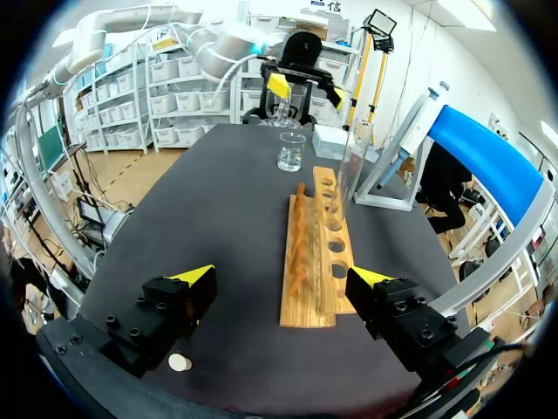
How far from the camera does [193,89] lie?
1.868m

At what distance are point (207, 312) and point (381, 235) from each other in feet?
1.060

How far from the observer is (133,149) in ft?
6.789

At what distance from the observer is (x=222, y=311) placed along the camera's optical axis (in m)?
0.194

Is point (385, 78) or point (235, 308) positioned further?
point (385, 78)

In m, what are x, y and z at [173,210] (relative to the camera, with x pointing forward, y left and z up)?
(0.311, 0.211, -0.013)

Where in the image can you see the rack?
(319, 253)

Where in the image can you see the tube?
(352, 161)

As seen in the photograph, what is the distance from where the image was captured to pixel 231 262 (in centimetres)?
25.1

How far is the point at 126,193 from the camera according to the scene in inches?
54.29

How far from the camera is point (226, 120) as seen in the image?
6.339 ft

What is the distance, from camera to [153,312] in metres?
0.052

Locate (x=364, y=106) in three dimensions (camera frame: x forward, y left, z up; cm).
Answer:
(193.4, -104.9, 124.8)

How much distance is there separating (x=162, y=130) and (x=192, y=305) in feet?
7.933

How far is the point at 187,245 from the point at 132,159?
102.33 inches

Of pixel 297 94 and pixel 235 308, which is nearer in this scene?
pixel 235 308

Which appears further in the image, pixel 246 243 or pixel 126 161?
pixel 126 161

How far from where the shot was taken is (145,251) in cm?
23.4

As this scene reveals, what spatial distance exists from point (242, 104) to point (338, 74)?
101.5 centimetres
